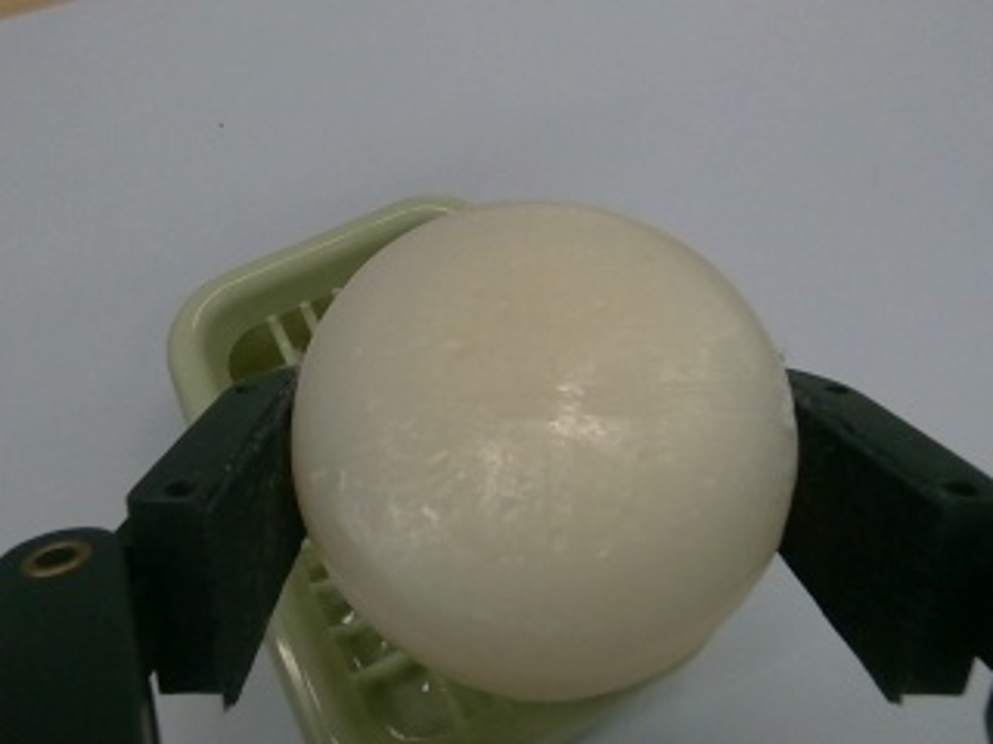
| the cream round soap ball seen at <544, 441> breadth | 5.9 centimeters. |
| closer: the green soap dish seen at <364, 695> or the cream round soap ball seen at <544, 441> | The cream round soap ball. |
